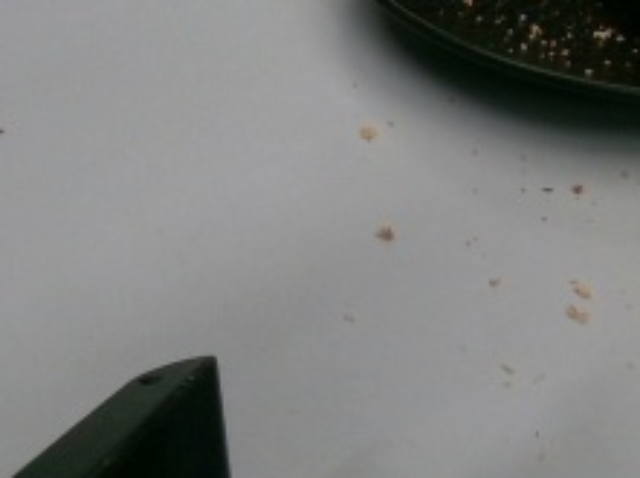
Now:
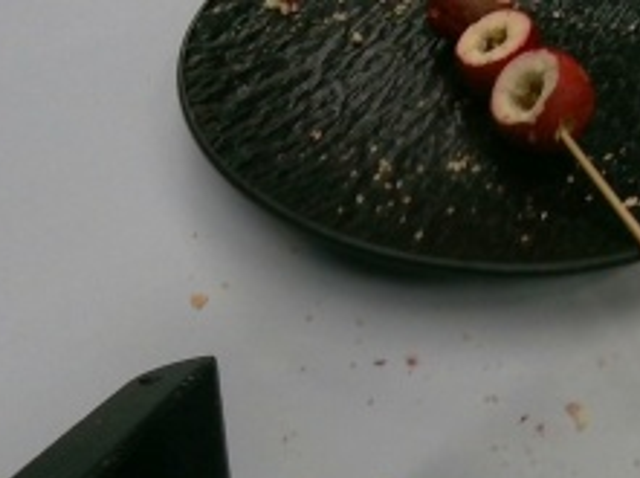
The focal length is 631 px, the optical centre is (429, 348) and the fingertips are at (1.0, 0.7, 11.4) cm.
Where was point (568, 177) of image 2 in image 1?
out of view
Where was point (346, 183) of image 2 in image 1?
[505, 37]
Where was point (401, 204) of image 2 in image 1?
[560, 55]
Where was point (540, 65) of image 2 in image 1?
out of view
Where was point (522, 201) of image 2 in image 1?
out of view
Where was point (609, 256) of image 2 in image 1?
out of view
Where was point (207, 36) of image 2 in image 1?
out of view
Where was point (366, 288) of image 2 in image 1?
[527, 133]
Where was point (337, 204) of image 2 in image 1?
[500, 46]
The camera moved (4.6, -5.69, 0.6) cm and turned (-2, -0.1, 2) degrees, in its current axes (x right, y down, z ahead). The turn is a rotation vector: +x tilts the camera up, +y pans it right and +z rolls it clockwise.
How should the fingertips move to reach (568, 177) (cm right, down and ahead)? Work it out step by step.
Same point in image 1: out of view, so can't triangulate
Depth by eye ≈ 20.0 cm
Right of the camera = (x - centre x) · depth / focal length = (568 - 429) · 20.0 / 631 = 4.4 cm
Down from the camera = (y - centre y) · depth / focal length = (177 - 348) · 20.0 / 631 = -5.4 cm
Offset = (right, down, depth) - fingertips = (4.4, -5.4, 20.0) - (1.0, 0.7, 11.4) = (3.4, -6.1, 8.6) cm
Is that point where the fingertips would close? no
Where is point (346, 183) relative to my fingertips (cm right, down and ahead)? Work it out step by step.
Same point in image 1: (505, 37)
Lens distortion: small
With the camera's turn undone = (505, 37) rotated by (2, 0.1, -2) degrees = (496, 7)
Disparity in y = 7 - 183 = -176 px
Pixels from centre = 7 - 348 = -341 px
Depth = (focal length · move down - pixels from centre · move ahead) / disparity = (631 · (-5.69) - (-341) · 0.6) / (-176) = (-3590.39 - (-204.6)) / (-176) = -3385.79 / (-176) = 19.2 cm
Right of the camera = (x - centre x) · depth / focal length = (346 - 429) · 19.2 / 631 = -2.5 cm
Down from the camera = (y - centre y) · depth / focal length = (183 - 348) · 19.2 / 631 = -5.0 cm
Offset = (right, down, depth) - fingertips = (-2.5, -5.0, 19.2) - (1.0, 0.7, 11.4) = (-3.5, -5.7, 7.8) cm
Is that point where the fingertips would close? no
